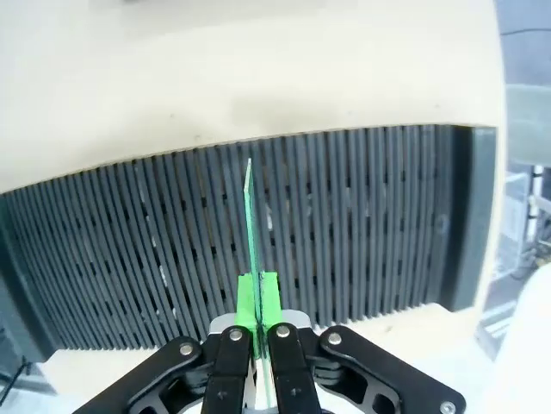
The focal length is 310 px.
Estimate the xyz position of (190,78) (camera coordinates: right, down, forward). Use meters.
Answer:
(-0.066, -0.102, 0.215)

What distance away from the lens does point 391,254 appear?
25.6cm

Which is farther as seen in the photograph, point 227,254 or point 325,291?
point 325,291

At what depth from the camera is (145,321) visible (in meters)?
0.258

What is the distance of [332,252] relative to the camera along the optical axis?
9.87 inches

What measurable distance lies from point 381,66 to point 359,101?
36mm

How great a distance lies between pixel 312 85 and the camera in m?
0.225

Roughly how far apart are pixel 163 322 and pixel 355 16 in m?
0.307

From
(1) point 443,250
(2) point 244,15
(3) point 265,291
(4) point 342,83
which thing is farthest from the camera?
(1) point 443,250

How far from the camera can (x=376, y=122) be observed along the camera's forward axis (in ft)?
0.787

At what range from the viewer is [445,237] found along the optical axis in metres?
0.252

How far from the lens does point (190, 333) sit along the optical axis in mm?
264

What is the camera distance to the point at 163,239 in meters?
0.232

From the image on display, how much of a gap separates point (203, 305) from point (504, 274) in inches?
66.94

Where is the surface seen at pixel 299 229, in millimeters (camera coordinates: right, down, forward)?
(17, 13, 240)

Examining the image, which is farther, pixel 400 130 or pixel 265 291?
pixel 400 130

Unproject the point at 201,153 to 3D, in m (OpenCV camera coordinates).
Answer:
(-0.054, -0.042, 0.214)

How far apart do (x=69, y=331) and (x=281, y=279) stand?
22.7 cm

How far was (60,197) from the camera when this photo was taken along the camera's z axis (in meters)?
0.211

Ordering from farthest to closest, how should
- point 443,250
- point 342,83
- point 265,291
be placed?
point 443,250 → point 342,83 → point 265,291

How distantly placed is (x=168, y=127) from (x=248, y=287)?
153mm

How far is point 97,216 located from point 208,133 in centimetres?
11.1
